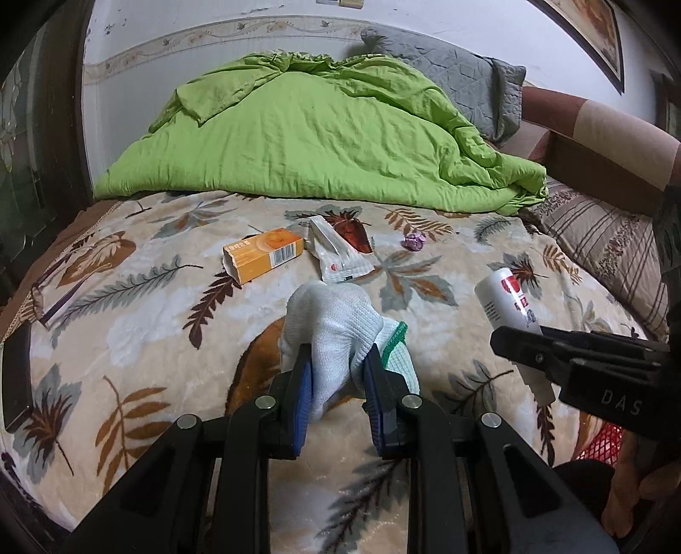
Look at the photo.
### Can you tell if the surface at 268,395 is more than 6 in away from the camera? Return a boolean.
false

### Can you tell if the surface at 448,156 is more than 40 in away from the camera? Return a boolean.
false

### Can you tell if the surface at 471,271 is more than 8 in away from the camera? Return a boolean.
true

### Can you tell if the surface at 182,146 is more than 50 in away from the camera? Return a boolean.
false

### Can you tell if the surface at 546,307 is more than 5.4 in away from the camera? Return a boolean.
true

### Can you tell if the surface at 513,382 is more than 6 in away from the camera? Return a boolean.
true

